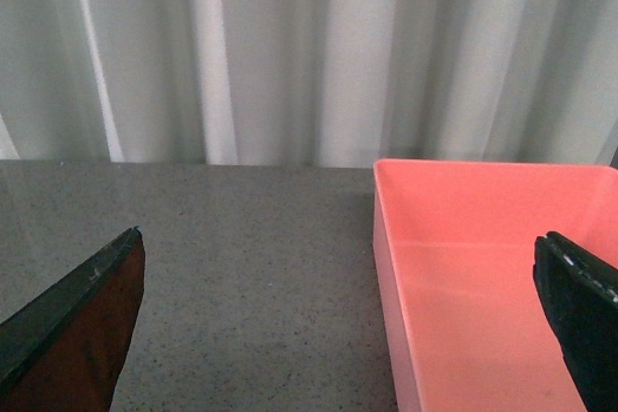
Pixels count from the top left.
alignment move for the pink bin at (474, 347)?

Right by 14.8 centimeters and down by 28.7 centimeters

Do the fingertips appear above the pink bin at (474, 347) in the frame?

Yes

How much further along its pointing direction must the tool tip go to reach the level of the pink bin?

18.1 centimeters

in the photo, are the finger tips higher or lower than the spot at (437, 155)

Lower

